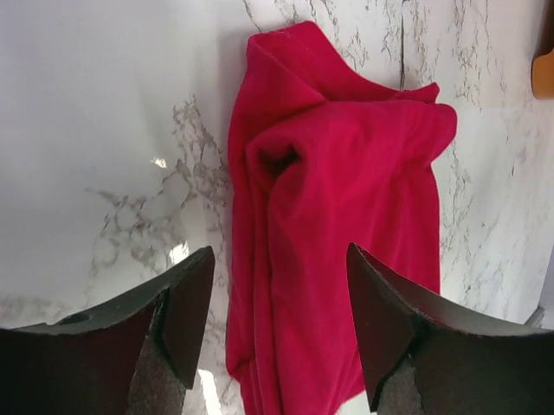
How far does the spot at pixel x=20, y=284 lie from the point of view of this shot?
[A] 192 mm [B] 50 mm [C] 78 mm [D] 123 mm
[D] 123 mm
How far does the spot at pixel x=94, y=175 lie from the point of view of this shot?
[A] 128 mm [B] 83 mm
[A] 128 mm
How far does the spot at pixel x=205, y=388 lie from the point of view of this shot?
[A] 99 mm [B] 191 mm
[B] 191 mm
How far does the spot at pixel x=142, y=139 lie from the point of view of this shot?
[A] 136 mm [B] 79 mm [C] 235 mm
[A] 136 mm
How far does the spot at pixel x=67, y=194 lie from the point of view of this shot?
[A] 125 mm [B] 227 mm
[A] 125 mm
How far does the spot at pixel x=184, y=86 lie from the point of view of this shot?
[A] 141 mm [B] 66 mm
[A] 141 mm
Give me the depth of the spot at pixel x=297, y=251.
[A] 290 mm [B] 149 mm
[B] 149 mm
